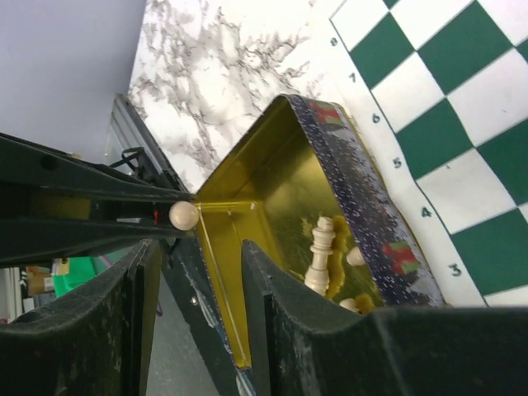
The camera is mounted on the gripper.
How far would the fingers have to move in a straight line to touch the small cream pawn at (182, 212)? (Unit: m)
Around 0.036 meters
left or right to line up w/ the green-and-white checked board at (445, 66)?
Right
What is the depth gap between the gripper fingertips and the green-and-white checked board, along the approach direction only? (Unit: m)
Around 0.113 meters
